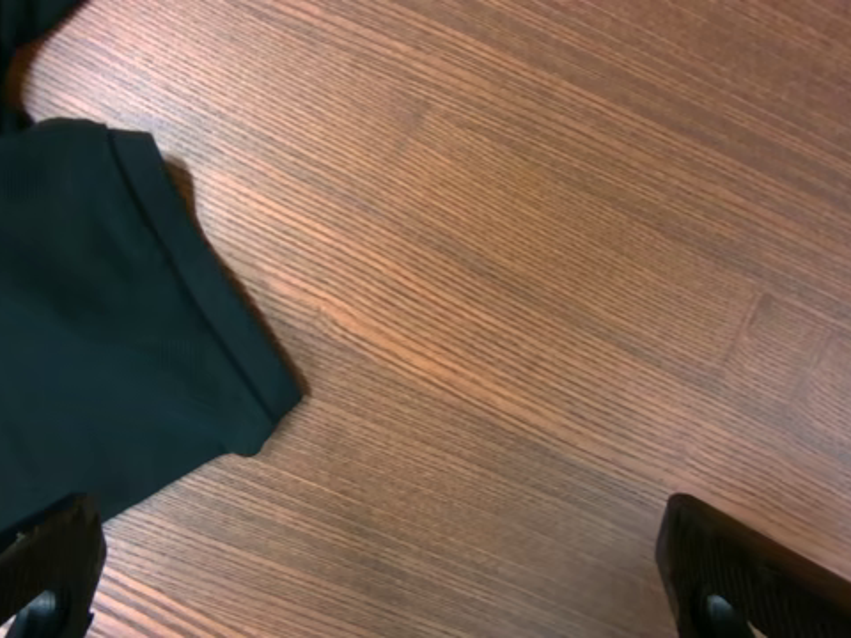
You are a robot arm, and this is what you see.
Exercise: find the lateral displacement from the fingertips to the black garment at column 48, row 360. From here, 124 millimetres to the left.
Moving forward 300 millimetres along where it's aimed, does the hand stay short of the black garment? Reply YES or NO. NO
